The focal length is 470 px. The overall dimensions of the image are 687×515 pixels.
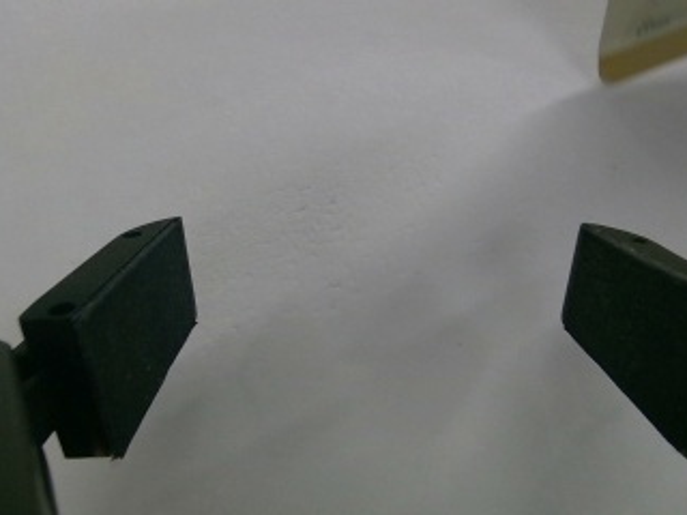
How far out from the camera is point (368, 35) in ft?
0.58

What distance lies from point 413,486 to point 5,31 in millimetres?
216

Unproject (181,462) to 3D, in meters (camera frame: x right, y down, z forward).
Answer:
(-0.037, 0.047, 0.107)

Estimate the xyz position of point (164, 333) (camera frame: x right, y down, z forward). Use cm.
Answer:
(-3.3, 1.4, 8.6)

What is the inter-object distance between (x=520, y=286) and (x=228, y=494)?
0.09 meters

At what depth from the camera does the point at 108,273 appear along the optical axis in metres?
0.07

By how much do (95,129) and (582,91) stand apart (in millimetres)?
168

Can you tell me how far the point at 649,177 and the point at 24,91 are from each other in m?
0.21

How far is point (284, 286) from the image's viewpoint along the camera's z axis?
0.418 ft

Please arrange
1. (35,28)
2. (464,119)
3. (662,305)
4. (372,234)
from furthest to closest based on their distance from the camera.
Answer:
(35,28)
(464,119)
(372,234)
(662,305)

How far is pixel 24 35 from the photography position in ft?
0.59

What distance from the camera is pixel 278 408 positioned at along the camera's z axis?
0.11 metres

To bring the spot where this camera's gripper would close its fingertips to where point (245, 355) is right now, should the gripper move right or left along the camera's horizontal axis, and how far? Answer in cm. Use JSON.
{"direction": "left", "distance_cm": 3.6}

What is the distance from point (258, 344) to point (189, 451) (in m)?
0.03

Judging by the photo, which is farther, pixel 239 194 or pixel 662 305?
pixel 239 194

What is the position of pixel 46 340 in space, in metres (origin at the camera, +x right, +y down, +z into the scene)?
(-0.041, 0.011, 0.064)

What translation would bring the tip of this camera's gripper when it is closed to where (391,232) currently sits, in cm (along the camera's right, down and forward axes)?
(0.3, -0.9, 2.4)

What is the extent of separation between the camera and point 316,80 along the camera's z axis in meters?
0.17

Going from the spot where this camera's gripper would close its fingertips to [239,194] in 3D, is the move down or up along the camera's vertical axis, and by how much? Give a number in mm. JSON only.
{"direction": "up", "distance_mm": 21}

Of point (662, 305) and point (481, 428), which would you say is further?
point (481, 428)

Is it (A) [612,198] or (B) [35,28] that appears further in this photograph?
(B) [35,28]

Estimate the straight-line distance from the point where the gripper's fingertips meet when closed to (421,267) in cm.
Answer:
2.1

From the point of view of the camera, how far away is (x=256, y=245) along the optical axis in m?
0.13

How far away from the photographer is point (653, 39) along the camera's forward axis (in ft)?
0.46

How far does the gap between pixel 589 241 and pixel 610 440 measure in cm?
5.5

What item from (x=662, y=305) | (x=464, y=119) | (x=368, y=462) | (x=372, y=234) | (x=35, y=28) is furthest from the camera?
(x=35, y=28)

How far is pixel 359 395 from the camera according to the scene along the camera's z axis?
11.3 centimetres
